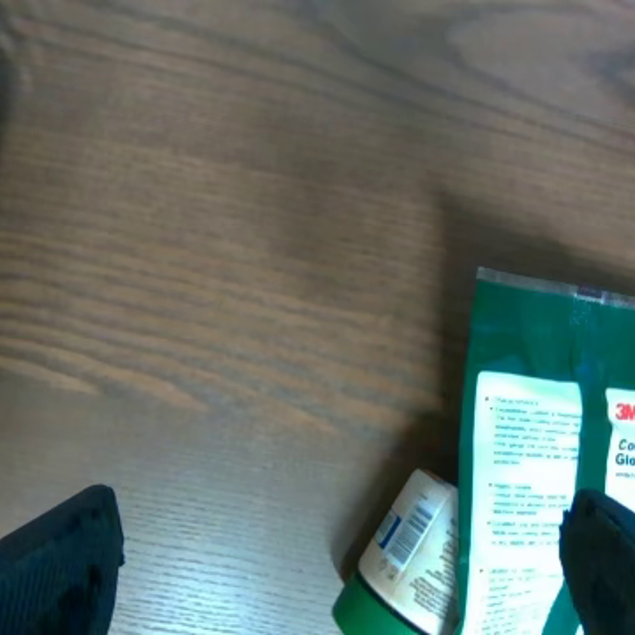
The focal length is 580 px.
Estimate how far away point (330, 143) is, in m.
0.340
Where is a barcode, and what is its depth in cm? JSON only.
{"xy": [413, 528], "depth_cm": 26.1}
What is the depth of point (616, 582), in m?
0.079
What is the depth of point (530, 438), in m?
0.243
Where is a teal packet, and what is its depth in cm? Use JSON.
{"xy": [577, 351], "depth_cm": 26.0}
